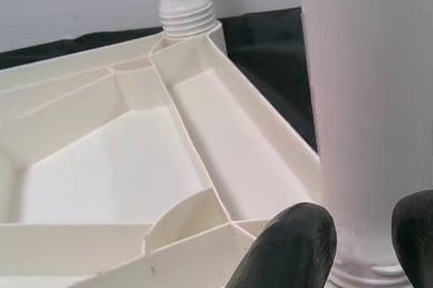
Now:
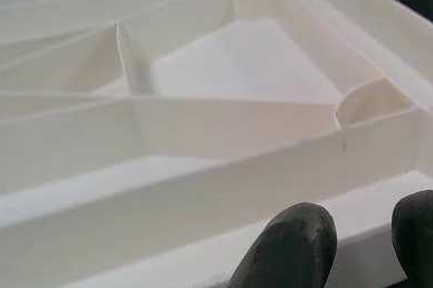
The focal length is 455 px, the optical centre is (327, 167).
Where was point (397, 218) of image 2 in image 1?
on the gripper
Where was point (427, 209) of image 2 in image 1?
on the gripper
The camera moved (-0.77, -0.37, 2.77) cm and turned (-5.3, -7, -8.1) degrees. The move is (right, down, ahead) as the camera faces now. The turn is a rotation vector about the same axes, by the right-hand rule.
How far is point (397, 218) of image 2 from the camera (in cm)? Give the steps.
Same point in image 1: it moves with the camera, so can't triangulate
Estimated depth ≈ 9.9 cm
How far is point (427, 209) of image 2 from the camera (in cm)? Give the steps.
Same point in image 1: it moves with the camera, so can't triangulate
Estimated depth ≈ 8.5 cm
